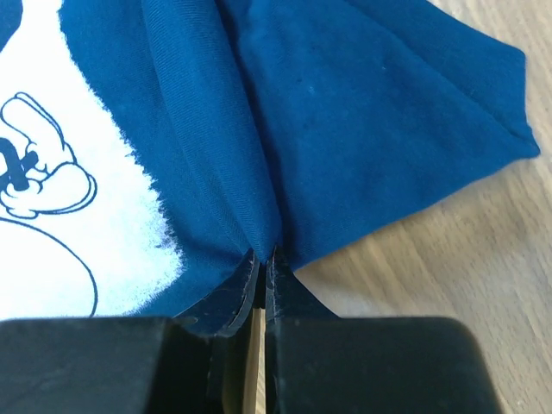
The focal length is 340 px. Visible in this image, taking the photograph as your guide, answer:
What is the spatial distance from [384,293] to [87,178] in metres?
0.14

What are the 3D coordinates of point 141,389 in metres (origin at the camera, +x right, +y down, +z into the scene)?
(-0.012, 0.016, 0.030)

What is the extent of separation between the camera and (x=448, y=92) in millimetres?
118

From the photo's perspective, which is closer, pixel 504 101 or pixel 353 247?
pixel 504 101

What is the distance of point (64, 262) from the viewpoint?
159 mm

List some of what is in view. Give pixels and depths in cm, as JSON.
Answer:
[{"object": "navy t-shirt", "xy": [362, 129], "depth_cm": 12.9}]

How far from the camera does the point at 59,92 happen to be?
15.3 cm

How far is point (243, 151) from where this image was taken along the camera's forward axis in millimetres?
133

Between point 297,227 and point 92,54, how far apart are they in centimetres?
11.8

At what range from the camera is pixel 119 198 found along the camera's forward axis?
153 millimetres

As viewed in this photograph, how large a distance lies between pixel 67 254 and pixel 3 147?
0.06 meters

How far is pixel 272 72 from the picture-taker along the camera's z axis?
0.437ft

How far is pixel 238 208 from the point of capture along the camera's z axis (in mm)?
136

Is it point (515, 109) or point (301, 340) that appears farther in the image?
point (515, 109)

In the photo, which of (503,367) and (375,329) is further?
(503,367)

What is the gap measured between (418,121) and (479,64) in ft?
0.09

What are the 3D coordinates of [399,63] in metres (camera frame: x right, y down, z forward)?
(0.044, -0.053, 0.122)

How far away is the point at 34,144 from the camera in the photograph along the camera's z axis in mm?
156
